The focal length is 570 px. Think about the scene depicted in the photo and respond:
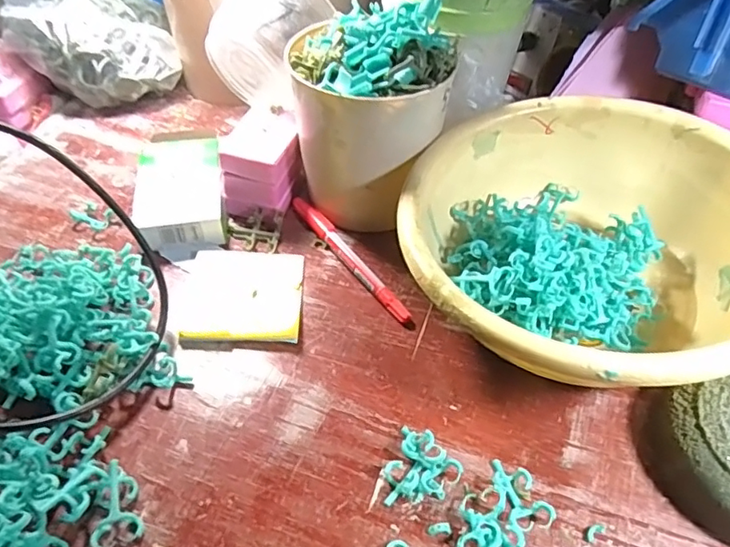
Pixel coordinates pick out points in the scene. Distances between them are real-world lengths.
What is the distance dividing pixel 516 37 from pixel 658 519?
34.6 centimetres

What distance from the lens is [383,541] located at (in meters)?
0.28

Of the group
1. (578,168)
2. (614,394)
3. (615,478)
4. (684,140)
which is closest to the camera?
(615,478)

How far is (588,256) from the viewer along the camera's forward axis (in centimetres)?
35.3

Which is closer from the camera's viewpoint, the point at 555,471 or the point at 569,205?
the point at 555,471

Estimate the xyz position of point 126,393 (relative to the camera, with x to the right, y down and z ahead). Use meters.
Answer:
(-0.138, 0.070, 0.328)

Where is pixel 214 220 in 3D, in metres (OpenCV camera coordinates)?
(-0.107, -0.038, 0.402)

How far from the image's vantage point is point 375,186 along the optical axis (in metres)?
0.40

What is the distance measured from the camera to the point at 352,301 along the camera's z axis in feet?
1.27

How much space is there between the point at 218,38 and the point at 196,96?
13.4cm

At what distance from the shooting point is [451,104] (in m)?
0.42

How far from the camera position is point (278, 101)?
447 millimetres

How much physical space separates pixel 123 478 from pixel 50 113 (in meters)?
0.38

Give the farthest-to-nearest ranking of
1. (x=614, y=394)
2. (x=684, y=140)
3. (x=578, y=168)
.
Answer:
(x=578, y=168)
(x=684, y=140)
(x=614, y=394)

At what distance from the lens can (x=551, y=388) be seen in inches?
13.55

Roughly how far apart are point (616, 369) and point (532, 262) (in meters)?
0.09

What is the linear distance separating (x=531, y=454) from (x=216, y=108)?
0.42 m

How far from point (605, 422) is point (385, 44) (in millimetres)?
266

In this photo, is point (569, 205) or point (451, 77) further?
point (569, 205)

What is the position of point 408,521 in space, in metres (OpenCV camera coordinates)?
(0.022, 0.125, 0.287)

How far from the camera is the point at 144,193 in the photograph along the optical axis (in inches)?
16.29

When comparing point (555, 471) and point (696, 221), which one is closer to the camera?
point (555, 471)

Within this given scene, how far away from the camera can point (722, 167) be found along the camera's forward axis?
36.9cm
